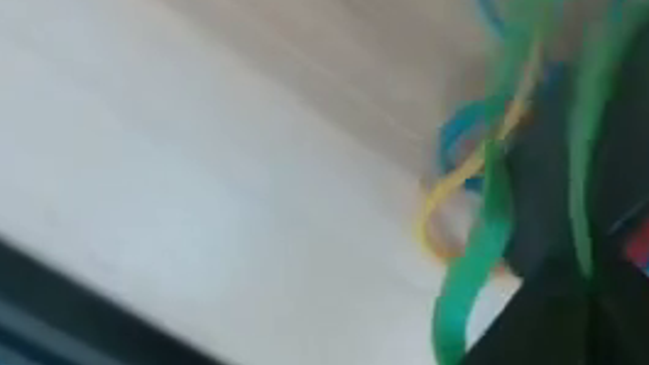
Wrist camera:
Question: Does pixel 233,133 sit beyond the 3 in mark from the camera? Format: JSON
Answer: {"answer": true}

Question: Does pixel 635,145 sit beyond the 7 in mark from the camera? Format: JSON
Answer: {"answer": false}

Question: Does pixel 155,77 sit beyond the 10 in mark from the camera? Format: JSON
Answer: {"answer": false}

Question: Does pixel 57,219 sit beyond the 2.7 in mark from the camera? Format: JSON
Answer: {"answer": true}

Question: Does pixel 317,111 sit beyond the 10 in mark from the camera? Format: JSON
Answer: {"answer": false}

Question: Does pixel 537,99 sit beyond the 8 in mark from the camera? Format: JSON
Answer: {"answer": false}

